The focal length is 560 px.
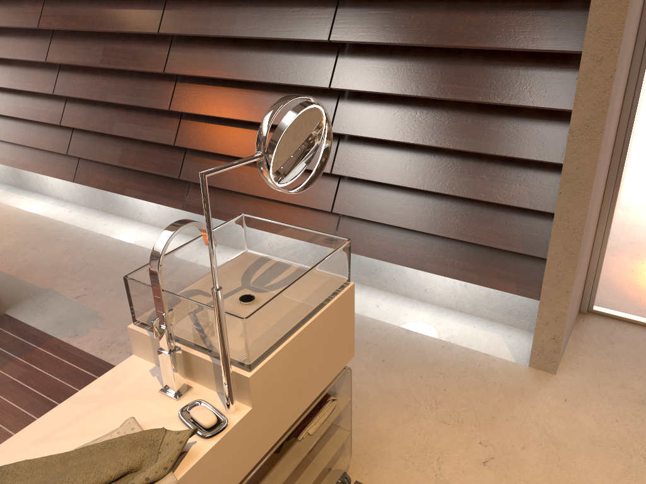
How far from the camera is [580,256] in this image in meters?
1.95

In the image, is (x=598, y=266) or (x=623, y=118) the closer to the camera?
(x=623, y=118)

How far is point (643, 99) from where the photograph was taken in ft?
6.84

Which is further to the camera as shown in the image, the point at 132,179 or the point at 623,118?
the point at 132,179

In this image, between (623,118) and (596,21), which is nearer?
(596,21)

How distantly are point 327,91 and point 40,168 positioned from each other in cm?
237

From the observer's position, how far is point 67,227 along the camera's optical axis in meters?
3.48

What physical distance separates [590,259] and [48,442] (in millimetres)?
2149

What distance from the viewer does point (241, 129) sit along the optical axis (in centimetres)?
280

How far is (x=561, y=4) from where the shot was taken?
1862 millimetres

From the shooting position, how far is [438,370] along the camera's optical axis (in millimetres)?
2163

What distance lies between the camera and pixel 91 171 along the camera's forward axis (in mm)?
3570

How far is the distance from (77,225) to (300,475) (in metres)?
2.78

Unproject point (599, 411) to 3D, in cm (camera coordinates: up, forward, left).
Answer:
(-59, 194, -96)

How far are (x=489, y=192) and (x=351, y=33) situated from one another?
84 centimetres

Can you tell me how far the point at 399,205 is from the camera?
2.45 meters

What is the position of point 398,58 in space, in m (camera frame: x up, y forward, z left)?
(0.73, 2.23, -0.30)

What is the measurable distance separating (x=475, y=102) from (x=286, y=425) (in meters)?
1.39

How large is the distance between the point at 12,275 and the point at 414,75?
2.28m

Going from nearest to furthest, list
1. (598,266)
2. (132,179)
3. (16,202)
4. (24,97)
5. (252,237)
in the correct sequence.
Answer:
(252,237) → (598,266) → (132,179) → (24,97) → (16,202)

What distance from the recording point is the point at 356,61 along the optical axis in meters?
2.32

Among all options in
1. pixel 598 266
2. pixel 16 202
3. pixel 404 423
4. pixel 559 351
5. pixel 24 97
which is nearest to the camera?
pixel 404 423

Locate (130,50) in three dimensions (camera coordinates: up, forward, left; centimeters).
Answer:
(102, 297, 102)
